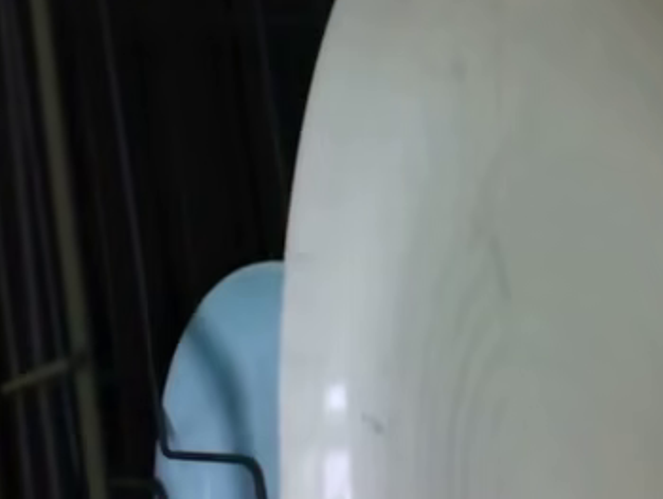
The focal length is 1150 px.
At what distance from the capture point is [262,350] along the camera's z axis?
376 mm

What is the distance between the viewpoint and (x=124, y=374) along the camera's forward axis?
424mm

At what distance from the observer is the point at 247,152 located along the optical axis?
0.47 metres

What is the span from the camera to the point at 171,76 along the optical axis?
46.2 centimetres

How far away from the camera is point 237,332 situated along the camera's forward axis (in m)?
0.38

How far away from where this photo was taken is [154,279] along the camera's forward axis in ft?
1.45

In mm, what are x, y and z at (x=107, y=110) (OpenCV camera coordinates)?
(-85, -52, 446)

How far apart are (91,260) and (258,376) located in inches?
3.48

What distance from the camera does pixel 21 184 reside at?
16.59 inches

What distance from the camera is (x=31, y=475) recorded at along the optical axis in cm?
39.6

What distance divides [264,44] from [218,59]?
0.072 ft

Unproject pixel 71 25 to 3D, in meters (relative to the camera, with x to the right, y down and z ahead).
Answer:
(-0.097, -0.083, 0.440)

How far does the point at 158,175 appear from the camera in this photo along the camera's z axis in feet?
1.49

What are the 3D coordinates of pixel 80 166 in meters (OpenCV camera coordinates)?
(-0.093, -0.031, 0.436)

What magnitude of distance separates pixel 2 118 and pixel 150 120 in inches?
2.56

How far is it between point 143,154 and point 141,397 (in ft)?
0.31
